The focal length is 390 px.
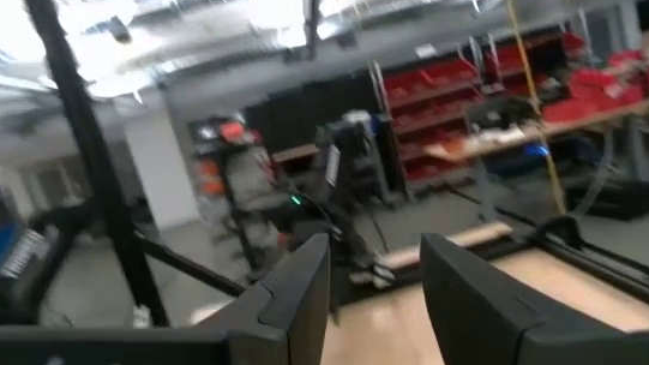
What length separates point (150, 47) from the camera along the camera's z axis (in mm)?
3979

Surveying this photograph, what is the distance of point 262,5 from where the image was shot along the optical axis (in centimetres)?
386.1

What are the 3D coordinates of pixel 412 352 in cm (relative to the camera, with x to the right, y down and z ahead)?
(11.5, 22.3, 50.4)

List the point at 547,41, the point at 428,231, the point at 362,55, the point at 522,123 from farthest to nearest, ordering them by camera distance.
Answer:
1. the point at 362,55
2. the point at 547,41
3. the point at 428,231
4. the point at 522,123

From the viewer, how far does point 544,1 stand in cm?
407.9

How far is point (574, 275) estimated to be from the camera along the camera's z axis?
1.839 feet

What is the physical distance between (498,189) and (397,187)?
110.5cm

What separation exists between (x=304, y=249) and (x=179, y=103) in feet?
14.943

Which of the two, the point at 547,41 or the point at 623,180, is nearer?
the point at 623,180

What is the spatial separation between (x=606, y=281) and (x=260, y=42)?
399.0 cm

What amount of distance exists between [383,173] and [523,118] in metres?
1.591

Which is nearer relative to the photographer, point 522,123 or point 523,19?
point 522,123

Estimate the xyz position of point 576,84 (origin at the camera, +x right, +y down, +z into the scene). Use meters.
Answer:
(1.600, -0.621, 2.390)

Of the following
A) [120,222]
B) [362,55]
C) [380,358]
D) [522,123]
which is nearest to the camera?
[380,358]

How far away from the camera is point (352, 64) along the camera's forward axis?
4089 mm

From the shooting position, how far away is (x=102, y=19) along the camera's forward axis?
340.9 centimetres

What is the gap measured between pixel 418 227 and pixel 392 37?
2039 mm

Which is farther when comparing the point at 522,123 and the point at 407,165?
the point at 407,165

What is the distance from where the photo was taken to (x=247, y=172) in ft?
9.082

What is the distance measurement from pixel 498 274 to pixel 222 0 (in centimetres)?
414.5

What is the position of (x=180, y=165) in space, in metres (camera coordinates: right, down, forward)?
(-1.628, -0.197, 4.431)

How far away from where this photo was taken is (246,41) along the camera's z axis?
4.033 metres

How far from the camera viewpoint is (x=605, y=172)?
2.843m
